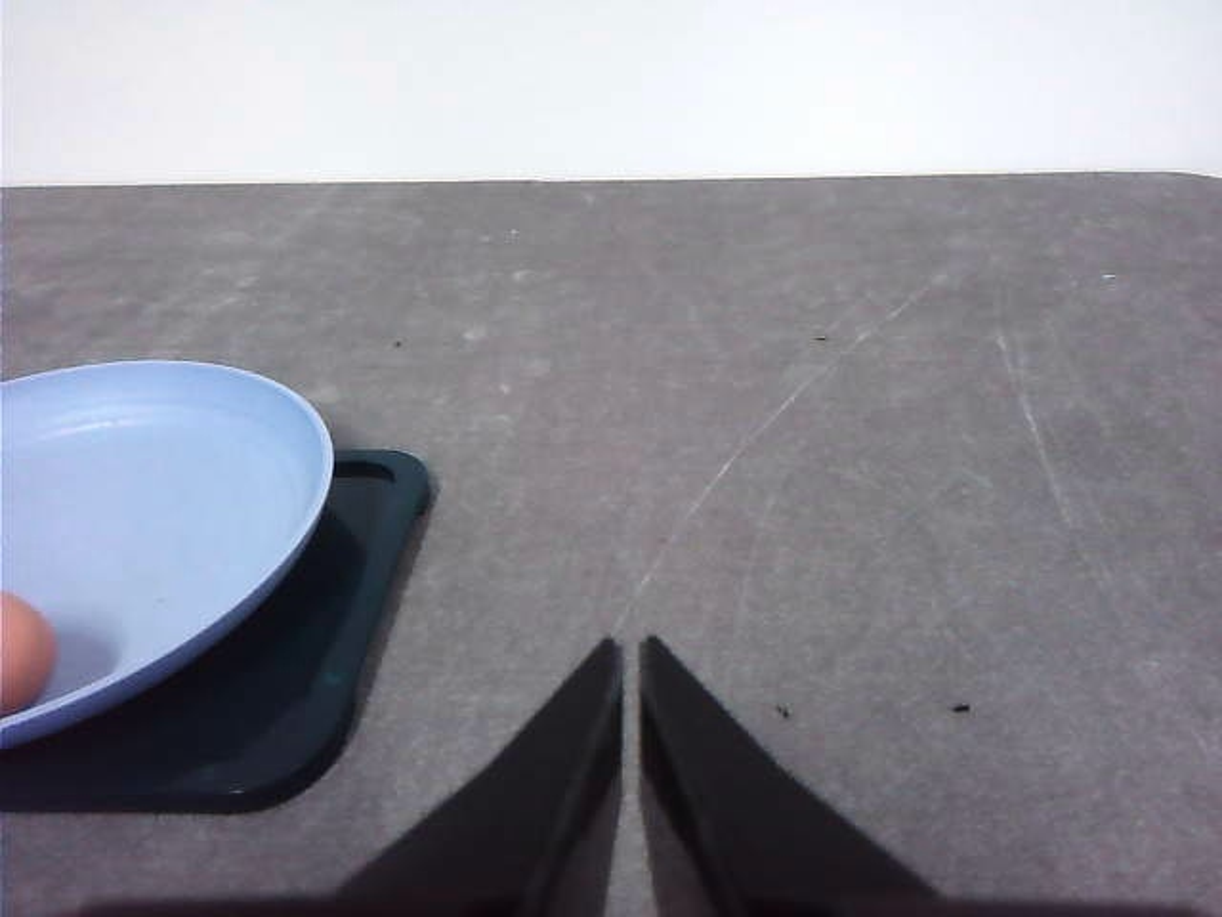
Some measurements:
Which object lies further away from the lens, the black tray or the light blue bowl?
light blue bowl

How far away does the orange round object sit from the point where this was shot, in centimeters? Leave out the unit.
24.3

